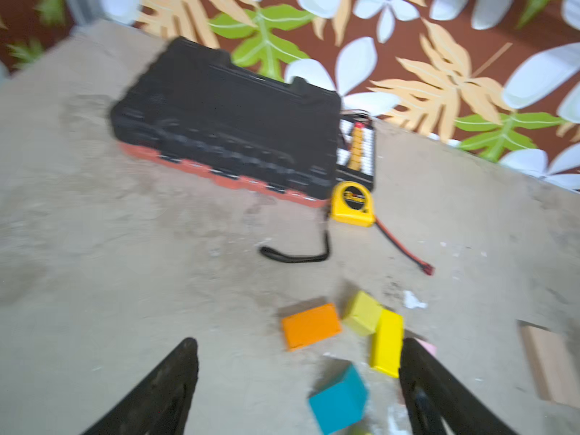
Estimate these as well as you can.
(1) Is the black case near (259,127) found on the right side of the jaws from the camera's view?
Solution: nope
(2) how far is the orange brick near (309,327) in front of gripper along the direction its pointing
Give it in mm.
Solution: about 109 mm
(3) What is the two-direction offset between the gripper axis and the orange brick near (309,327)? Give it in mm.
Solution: 12 mm right / 115 mm down
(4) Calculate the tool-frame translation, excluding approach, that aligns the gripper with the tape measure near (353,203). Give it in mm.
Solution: 75 mm right / 45 mm down
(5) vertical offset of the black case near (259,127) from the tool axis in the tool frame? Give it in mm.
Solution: 42 mm up
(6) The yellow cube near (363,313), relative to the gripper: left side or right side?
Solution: right
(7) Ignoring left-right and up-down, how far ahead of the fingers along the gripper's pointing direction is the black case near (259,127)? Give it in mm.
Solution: about 254 mm
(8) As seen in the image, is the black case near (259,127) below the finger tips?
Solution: nope
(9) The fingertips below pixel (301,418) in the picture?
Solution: nope
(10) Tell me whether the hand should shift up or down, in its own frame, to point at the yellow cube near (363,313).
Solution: down
